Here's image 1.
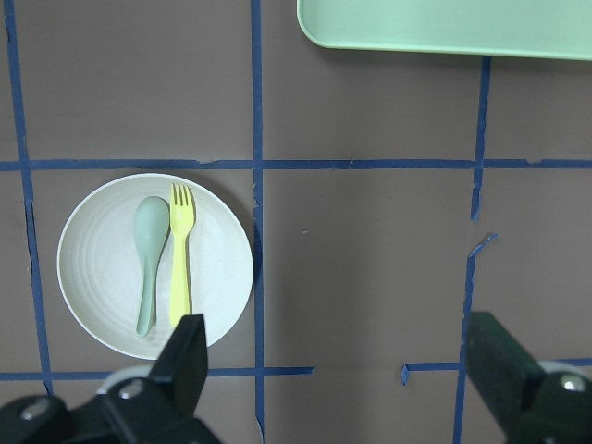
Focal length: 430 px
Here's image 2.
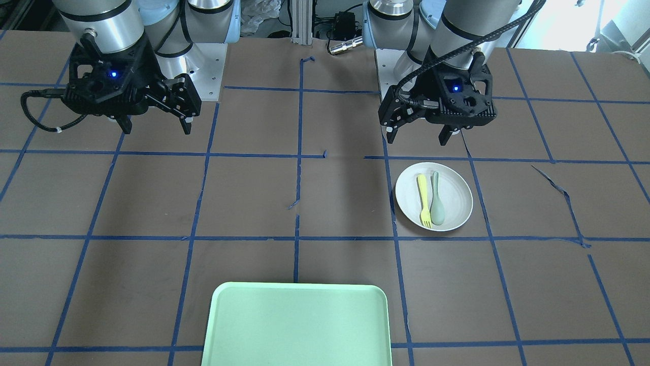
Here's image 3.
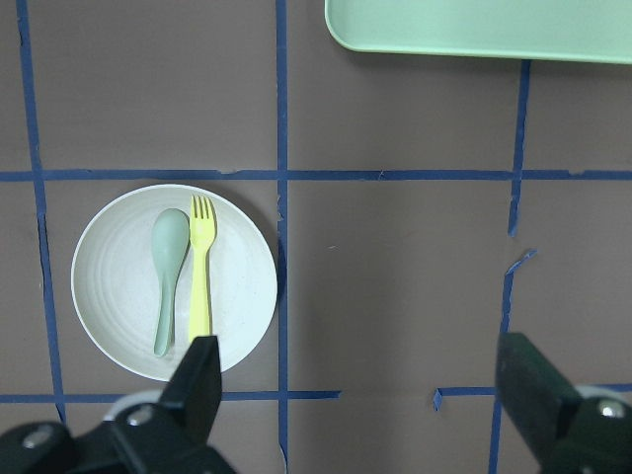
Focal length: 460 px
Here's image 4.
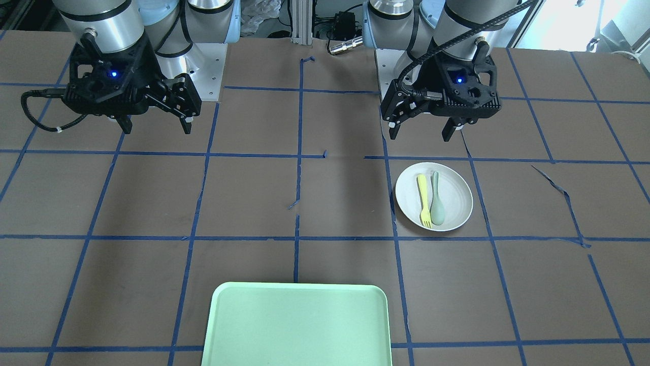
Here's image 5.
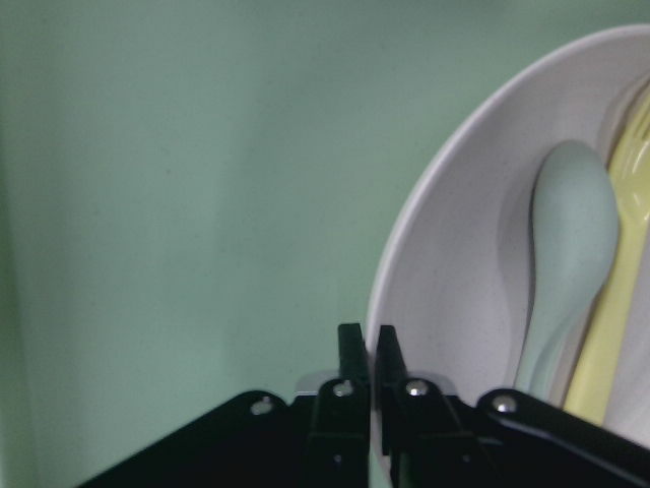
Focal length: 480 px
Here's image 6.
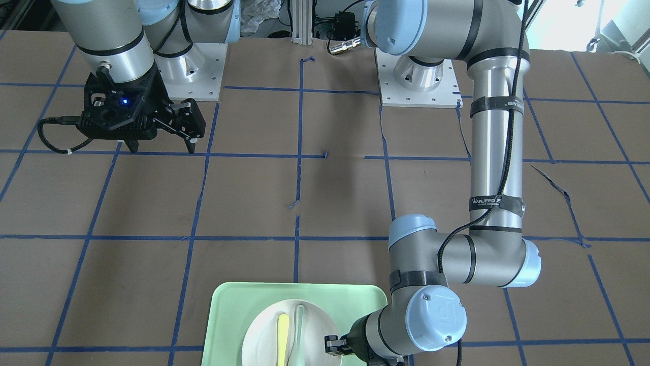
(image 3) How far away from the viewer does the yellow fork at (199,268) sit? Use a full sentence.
Relative to the camera, the yellow fork at (199,268) sits at a depth of 456 mm.

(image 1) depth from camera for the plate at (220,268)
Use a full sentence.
From where the picture was taken, the plate at (220,268) is about 468 mm away.

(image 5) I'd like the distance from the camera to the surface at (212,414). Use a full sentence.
Seen from the camera, the surface at (212,414) lies at a depth of 105 mm.

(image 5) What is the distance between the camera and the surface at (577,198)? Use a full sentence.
The distance between the lens and the surface at (577,198) is 157 mm.

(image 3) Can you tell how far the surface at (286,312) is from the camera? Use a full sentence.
The surface at (286,312) appears at a camera distance of 483 mm.

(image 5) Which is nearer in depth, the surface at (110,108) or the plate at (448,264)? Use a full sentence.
From the camera's viewpoint, the closer of the surface at (110,108) and the plate at (448,264) is the surface at (110,108).

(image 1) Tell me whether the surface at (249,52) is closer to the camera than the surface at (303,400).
yes

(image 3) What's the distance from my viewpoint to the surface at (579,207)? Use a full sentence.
Relative to the camera, the surface at (579,207) sits at a depth of 476 mm.

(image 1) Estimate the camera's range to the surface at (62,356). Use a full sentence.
From where the picture was taken, the surface at (62,356) is about 480 mm away.

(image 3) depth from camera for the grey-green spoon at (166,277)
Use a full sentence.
The camera sees the grey-green spoon at (166,277) at a depth of 457 mm.

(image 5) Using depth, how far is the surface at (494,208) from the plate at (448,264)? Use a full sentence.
The segment joining the surface at (494,208) and the plate at (448,264) has a length of 24 mm.

